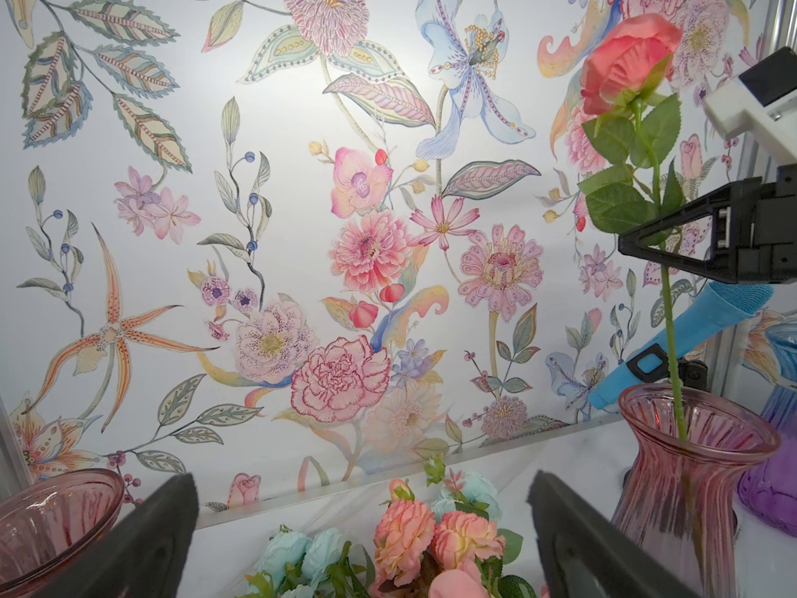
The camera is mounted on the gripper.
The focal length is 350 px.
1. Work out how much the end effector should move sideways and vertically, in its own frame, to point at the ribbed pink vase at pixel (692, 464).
Right: 25.1 centimetres; down: 13.6 centimetres.
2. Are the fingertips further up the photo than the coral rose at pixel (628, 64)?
No.
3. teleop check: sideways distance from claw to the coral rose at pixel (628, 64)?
Right: 18.5 centimetres.
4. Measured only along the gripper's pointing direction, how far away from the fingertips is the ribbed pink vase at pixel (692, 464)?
12.0 centimetres.
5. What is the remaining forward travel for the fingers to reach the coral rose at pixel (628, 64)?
22.3 centimetres.
